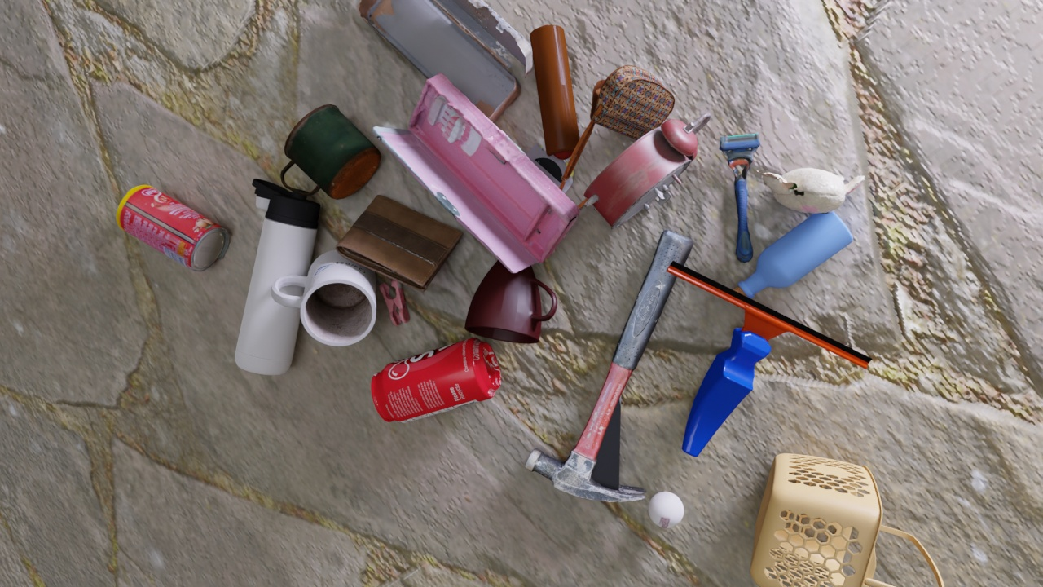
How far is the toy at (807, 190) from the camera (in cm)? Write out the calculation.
Edge pixels: (762, 178), (865, 178)
Physical span across the line of sight ≈ 10.7 cm
Span in the image = 865 - 762 = 103 px
Focal length ≈ 750 px
Distance from the camera = focal length × physical span / span in the image = 750 × 10.7 / 103 = 77.9 cm
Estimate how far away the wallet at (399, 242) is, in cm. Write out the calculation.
Edge pixels: (354, 222), (444, 263)
Physical span across the line of sight ≈ 11.6 cm
Span in the image = √((444 - 354)² + (263 - 222)²) = 99 px
Distance from the camera = focal length × physical span / span in the image = 750 × 11.6 / 99 = 87.9 cm
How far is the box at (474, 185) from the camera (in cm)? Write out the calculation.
Edge pixels: (413, 110), (553, 251)
Physical span across the line of sight ≈ 22.1 cm
Span in the image = √((553 - 413)² + (251 - 110)²) = 199 px
Distance from the camera = focal length × physical span / span in the image = 750 × 22.1 / 199 = 83.3 cm
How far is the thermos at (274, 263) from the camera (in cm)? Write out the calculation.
Edge pixels: (288, 188), (267, 374)
Physical span across the line of sight ≈ 23.5 cm
Span in the image = √((288 - 267)² + (374 - 188)²) = 187 px
Distance from the camera = focal length × physical span / span in the image = 750 × 23.5 / 187 = 94.3 cm
